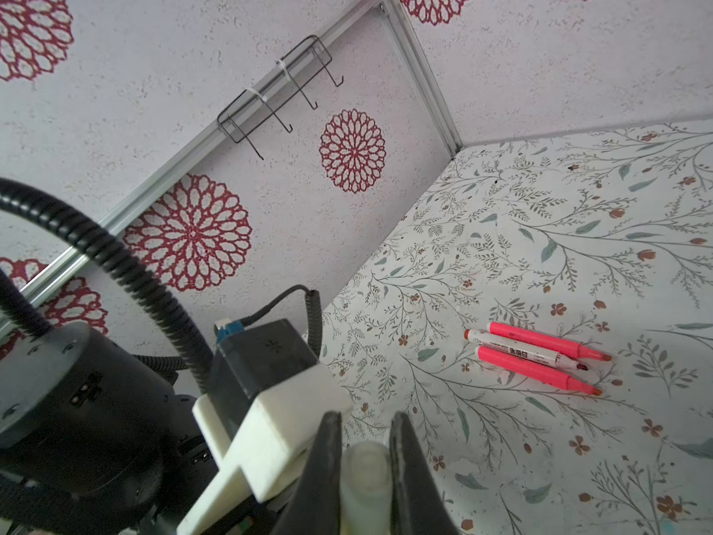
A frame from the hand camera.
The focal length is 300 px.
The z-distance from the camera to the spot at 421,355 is 41.9 centimetres.
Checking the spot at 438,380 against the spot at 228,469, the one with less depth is the spot at 228,469.
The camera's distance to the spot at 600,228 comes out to 37.0 centimetres.
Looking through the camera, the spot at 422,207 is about 66.7 centimetres away.
